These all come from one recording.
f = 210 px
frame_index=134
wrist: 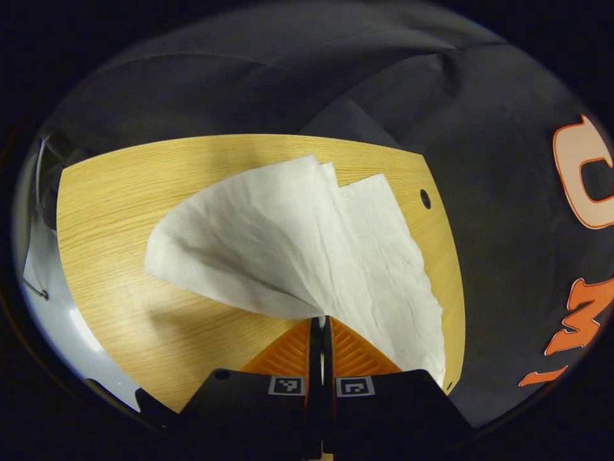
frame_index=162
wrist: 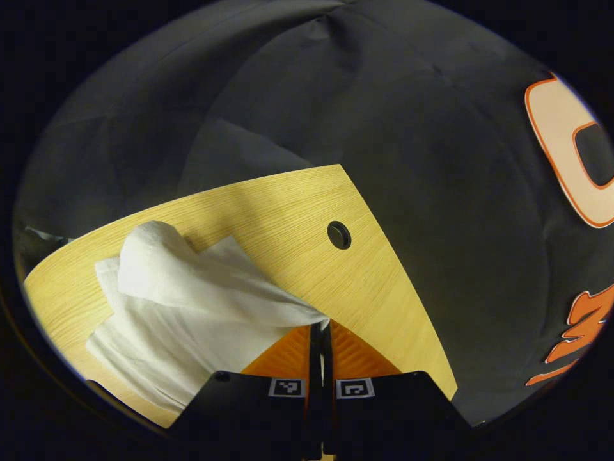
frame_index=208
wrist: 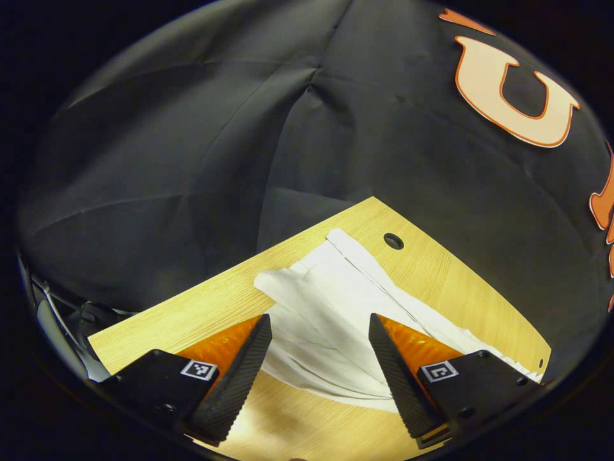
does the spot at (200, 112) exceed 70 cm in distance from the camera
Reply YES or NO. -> NO
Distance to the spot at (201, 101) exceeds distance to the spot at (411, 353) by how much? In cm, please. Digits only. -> 19.5
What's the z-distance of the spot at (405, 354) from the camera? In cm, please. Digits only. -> 7.9
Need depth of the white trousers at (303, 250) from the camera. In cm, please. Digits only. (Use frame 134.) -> 20.9
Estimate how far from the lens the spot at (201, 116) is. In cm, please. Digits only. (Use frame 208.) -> 29.8
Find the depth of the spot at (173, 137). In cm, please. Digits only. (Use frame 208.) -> 29.7
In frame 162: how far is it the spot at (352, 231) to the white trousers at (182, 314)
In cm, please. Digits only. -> 30.9
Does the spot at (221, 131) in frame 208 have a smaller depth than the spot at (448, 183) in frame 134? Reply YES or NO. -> YES
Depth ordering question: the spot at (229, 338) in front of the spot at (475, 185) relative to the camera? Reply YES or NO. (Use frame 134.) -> YES
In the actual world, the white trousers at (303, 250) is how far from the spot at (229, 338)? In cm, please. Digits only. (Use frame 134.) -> 12.5
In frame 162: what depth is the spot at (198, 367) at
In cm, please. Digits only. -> 13.0
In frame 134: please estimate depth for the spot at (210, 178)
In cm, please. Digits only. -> 19.3
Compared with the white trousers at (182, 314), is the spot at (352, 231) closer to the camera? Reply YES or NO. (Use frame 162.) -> NO
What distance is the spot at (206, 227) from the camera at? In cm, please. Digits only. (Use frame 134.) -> 16.8
